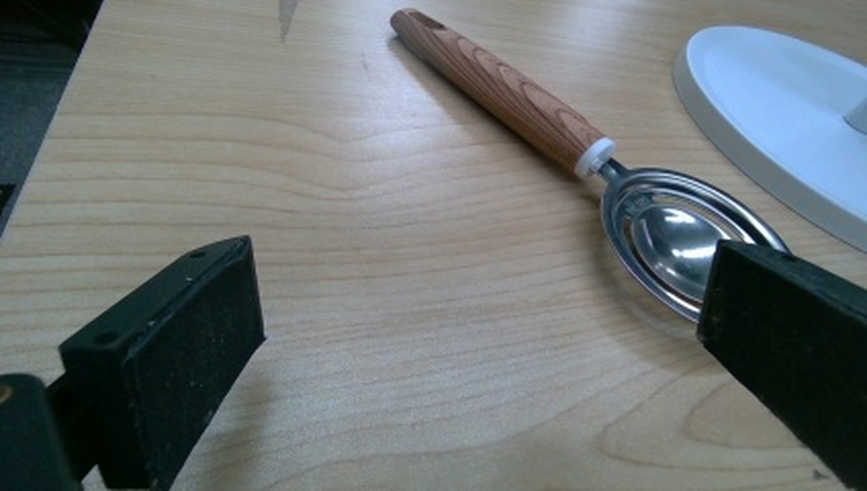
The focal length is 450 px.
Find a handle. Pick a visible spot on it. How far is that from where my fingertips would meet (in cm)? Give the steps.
Where the fingertips would meet: at (473, 253), depth: about 11.2 cm
Handle: at (540, 117), depth: about 17.2 cm
Forward = object depth - fingertip depth = 17.2 - 11.2 = 6.0 cm
Right of the fingertips: about 3.2 cm
Down from the fingertips: about -5.2 cm
Straight-line distance = sqrt(forward^2 + right^2 + down^2) = sqrt(6.0^2 + 3.2^2 + (-5.2)^2) = 8.6 cm
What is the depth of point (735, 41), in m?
0.29
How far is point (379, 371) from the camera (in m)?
0.11
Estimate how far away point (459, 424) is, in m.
0.11
